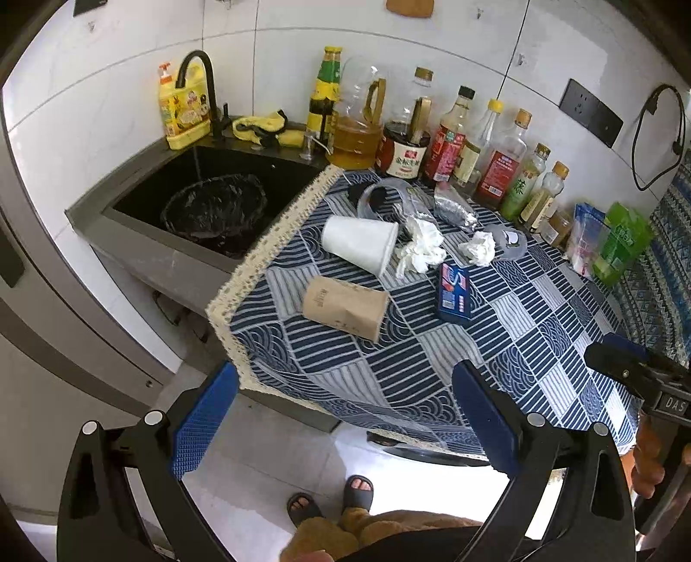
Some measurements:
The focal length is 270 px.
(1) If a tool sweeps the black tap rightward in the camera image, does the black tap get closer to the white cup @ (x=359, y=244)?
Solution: yes
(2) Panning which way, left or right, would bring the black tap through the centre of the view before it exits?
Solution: left
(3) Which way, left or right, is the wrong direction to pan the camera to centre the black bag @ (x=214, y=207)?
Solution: right
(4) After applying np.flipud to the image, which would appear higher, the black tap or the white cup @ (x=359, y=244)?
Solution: the white cup
